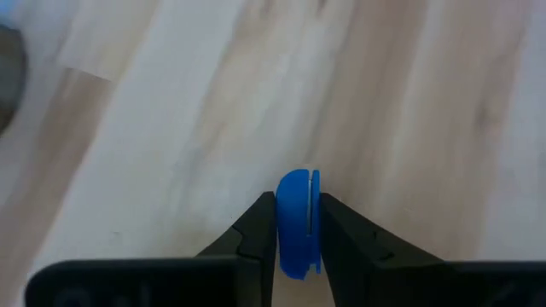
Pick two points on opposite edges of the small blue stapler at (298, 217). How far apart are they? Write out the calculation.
Real size ≈ 4.0 cm
Endpoints: (298, 169), (298, 279)
Apparent size = 279 - 169 = 110 px
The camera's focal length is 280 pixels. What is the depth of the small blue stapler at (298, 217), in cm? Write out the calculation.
Depth = focal length × real size / apparent size = 280 × 4.0 / 110 = 10.2 cm
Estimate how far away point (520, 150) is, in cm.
11.8
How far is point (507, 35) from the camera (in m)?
0.13
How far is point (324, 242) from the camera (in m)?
0.09
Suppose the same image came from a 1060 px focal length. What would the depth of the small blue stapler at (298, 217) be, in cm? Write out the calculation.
Depth = focal length × real size / apparent size = 1060 × 4.0 / 110 = 38.5 cm
